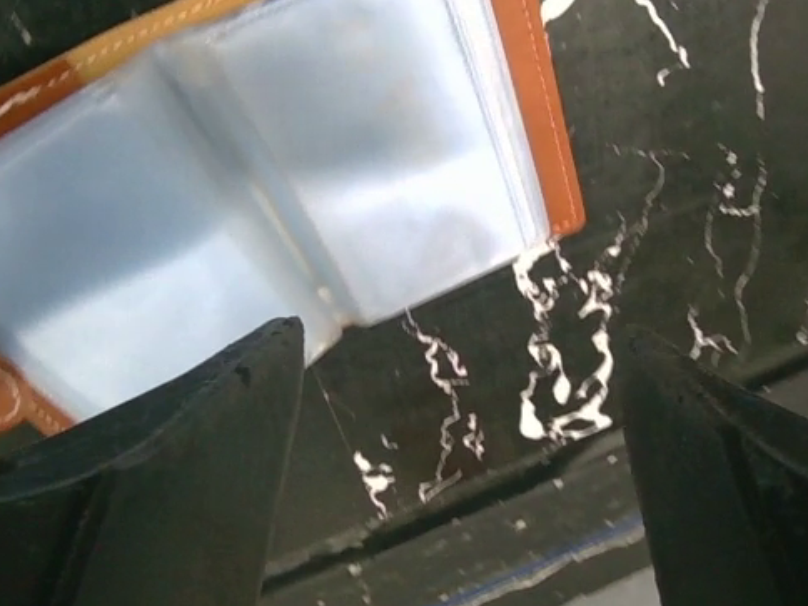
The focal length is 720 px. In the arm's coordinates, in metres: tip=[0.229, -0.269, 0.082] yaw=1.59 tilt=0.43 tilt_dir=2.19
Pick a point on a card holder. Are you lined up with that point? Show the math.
Card holder: pixel (284, 154)
Going straight down, the gripper lands at: (387, 211)
Gap right in the image ≈ -0.024 m
Gap up in the image ≈ 0.021 m
Image right, in the arm's axes = (cos(yaw), sin(yaw)) = (cos(1.59), sin(1.59)) = (-0.019, 1.000)
Image up, in the arm's axes = (-sin(yaw), cos(yaw)) = (-1.000, -0.019)
Move = gap right · image right + gap up · image up = -0.024 · (-0.019, 1.000) + 0.021 · (-1.000, -0.019) = (-0.021, -0.024) m
New position = tip + move = (0.229, -0.269) + (-0.021, -0.024) = (0.208, -0.293) m
Distance to move = √((-0.021)² + (-0.024)²) = 0.032 m
Lined up (within 0.02 m)? 0.032 ≥ 0.02, so no
